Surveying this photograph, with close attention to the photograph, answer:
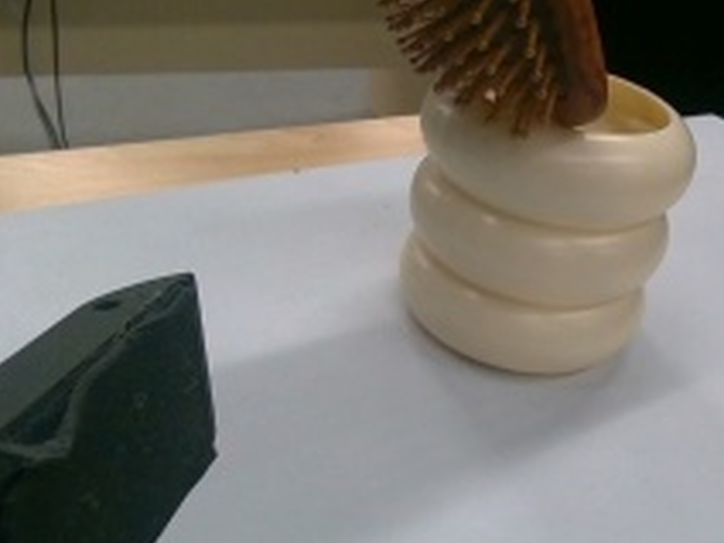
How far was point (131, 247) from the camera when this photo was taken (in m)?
0.338

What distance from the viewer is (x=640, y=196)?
0.240 m

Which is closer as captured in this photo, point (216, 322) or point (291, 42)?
point (216, 322)

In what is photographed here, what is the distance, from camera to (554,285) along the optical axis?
0.255 m

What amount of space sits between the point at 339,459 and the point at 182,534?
0.051 m

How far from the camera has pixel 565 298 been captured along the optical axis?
0.848 ft

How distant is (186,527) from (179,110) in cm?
150.2

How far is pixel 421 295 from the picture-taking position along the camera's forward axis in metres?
0.291

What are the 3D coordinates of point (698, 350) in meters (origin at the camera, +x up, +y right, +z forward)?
(-0.035, 0.148, 0.307)

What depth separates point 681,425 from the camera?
265 mm

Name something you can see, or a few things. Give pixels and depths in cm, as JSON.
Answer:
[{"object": "holder", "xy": [548, 227], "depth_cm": 24.8}]

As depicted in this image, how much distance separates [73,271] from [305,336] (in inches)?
3.84

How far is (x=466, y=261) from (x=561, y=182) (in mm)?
48

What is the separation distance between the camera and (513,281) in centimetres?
25.8

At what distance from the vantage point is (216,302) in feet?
1.016

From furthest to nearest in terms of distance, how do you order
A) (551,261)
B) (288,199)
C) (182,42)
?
(182,42)
(288,199)
(551,261)

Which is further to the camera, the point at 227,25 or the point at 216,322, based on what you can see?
the point at 227,25

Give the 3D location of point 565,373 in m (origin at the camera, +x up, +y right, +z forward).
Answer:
(-0.041, 0.081, 0.285)
